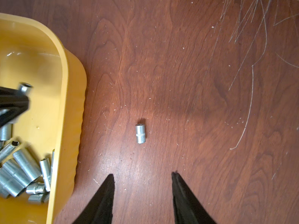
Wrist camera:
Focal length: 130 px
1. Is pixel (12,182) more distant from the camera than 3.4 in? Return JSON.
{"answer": true}
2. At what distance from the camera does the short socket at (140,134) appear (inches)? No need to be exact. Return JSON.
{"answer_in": 7}
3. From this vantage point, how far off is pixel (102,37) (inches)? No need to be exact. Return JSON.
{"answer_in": 7}
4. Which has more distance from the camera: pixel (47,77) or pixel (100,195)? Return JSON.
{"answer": "pixel (47,77)"}
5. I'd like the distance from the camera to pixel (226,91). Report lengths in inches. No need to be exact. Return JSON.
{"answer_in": 7}
